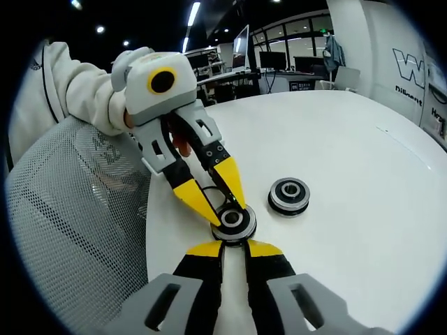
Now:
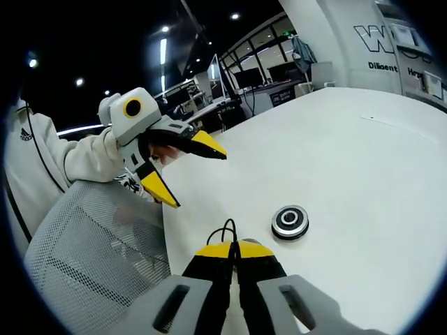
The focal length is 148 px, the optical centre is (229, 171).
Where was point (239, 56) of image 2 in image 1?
[269, 37]
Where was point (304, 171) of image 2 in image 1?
[312, 153]
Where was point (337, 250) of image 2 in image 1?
[332, 239]
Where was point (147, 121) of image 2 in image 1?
moved
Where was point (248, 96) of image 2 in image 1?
[267, 76]
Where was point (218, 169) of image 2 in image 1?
[223, 131]
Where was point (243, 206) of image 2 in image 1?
[241, 170]
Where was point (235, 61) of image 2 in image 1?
[264, 41]
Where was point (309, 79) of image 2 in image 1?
[332, 79]
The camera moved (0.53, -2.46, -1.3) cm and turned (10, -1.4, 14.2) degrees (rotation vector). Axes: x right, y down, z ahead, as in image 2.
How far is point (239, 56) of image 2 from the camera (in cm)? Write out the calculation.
Same point in image 1: (269, 37)
Lens distortion: too large to triangulate
Depth ≈ 350.9 cm
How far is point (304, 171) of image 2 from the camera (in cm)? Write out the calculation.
Same point in image 1: (312, 153)
Lens distortion: too large to triangulate
Depth ≈ 22.5 cm
